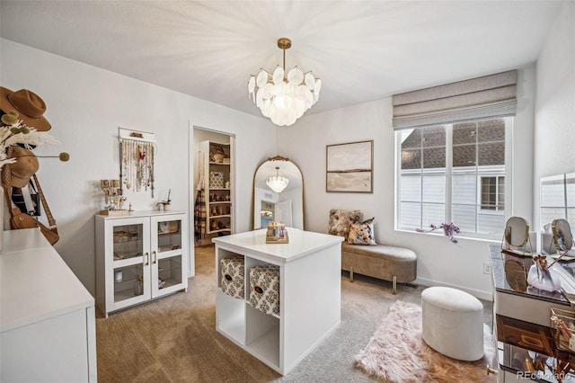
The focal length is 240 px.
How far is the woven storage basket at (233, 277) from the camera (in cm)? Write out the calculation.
Opposite edges: (236, 255), (236, 298)
True span: about 35.3 cm
Span in pixels = 298 - 255 = 43 px
Depth = focal length * true span / span in pixels = 240 * 35.3 / 43 = 197.0 cm
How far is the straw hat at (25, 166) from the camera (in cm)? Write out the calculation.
Opposite edges: (19, 145), (19, 187)
True span: about 29.9 cm
Span in pixels = 187 - 145 = 42 px
Depth = focal length * true span / span in pixels = 240 * 29.9 / 42 = 170.9 cm
